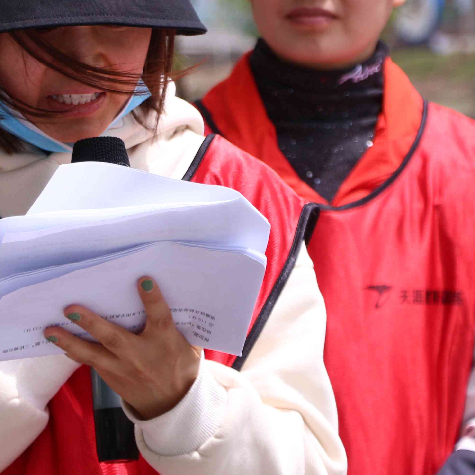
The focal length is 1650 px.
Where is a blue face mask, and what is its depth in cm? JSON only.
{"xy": [32, 130], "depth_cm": 129.1}
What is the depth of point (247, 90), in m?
1.792
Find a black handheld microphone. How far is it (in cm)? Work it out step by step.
Position in the image: (101, 391)
Edges: (98, 139), (113, 461)
Size in the image = sqrt((113 - 98)^2 + (461 - 139)^2) = 322 px
True size: about 23.7 cm
Distance = focal length * true size / size in the image = 1650 * 23.7 / 322 = 121.4 cm
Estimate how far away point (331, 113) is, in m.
1.760
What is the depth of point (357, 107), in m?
1.760
